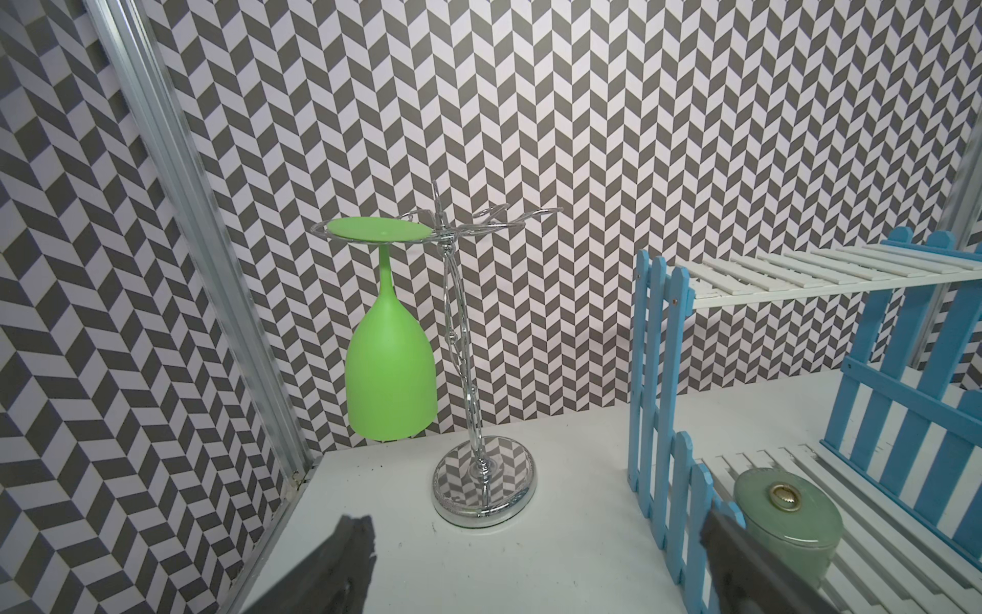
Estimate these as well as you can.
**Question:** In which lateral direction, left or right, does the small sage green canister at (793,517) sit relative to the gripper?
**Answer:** Right

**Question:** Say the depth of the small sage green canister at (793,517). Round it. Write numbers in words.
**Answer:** Thirty centimetres

